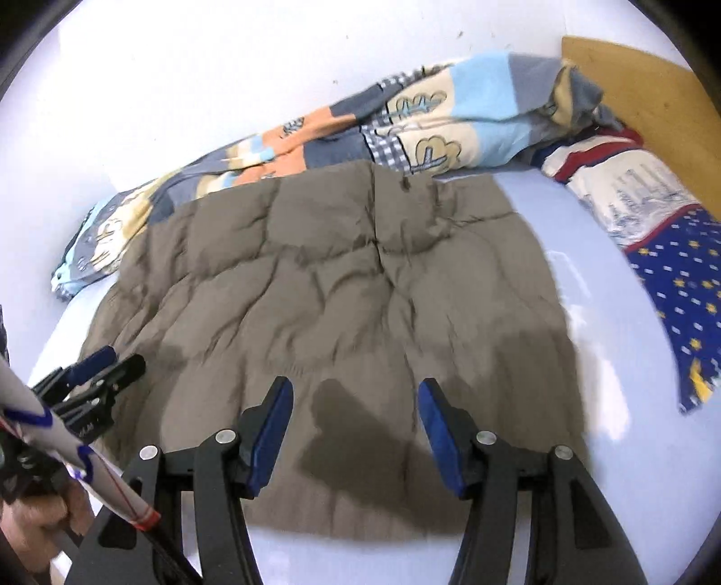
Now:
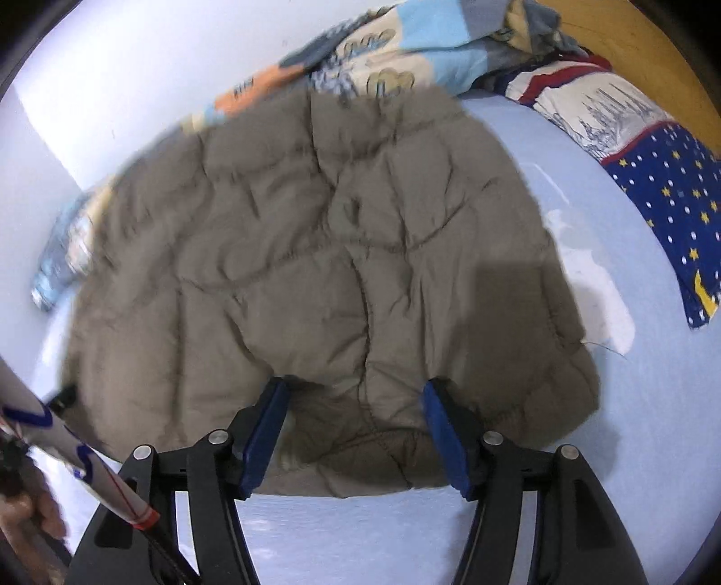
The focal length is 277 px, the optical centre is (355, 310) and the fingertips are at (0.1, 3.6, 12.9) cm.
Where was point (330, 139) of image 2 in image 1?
[391, 232]
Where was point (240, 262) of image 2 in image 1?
[308, 343]
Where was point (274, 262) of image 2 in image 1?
[340, 350]
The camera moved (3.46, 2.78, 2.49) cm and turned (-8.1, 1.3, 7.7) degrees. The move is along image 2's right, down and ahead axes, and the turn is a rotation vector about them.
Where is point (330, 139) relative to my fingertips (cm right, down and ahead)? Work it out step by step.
Match in image 1: (391, 232)
Lens distortion: too large to triangulate
Estimated depth ≈ 16.9 cm
Right of the camera ≈ -1.8 cm
Down from the camera ≈ -12.2 cm
Offset = (right, down, depth) - fingertips = (-1.8, -12.2, 16.9) - (0.1, 3.6, 12.9) = (-1.9, -15.8, 4.0) cm
Would the fingertips close on that exact spot? no
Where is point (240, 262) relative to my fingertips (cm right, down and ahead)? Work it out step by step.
Match in image 1: (308, 343)
Lens distortion: too large to triangulate
Estimated depth ≈ 15.5 cm
Right of the camera ≈ -6.9 cm
Down from the camera ≈ -2.9 cm
Offset = (right, down, depth) - fingertips = (-6.9, -2.9, 15.5) - (0.1, 3.6, 12.9) = (-7.0, -6.5, 2.6) cm
Would the fingertips close on that exact spot? no
